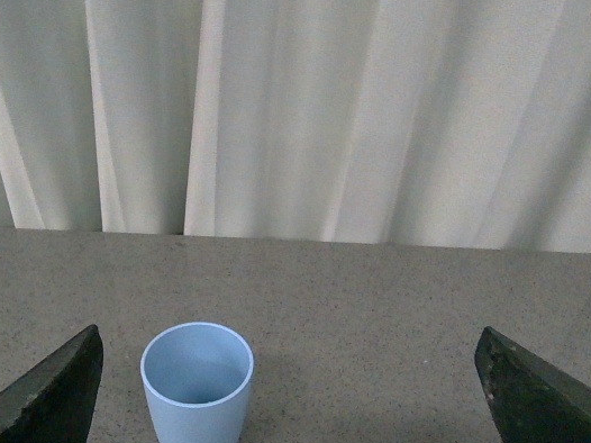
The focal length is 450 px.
Input: Work out how much the end effector should move sideways and vertically to point at the blue cup near column 197, row 365. Answer in centimetres. No need to be exact. Digits only. Positive means right and up.
Output: (-5, -19)
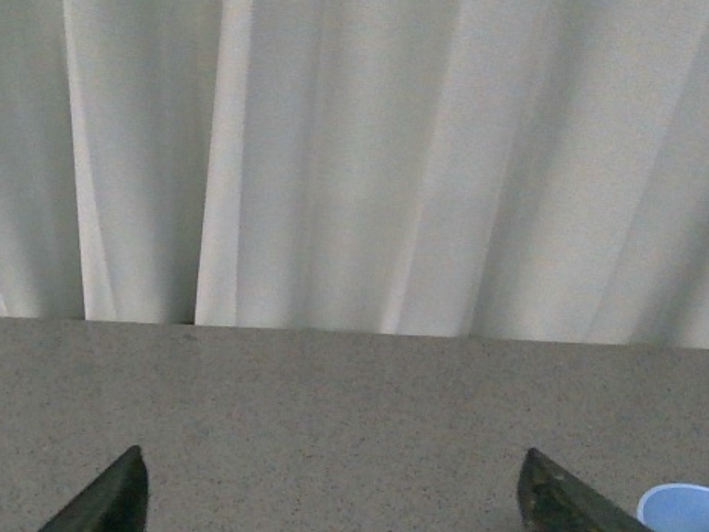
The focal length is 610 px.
Input: Work out how much the end effector should move sideways and vertically to point at the blue cup near column 705, row 522. Answer in centimetres. No need to be exact. Digits only. Positive means right and up.
Output: (+23, -18)
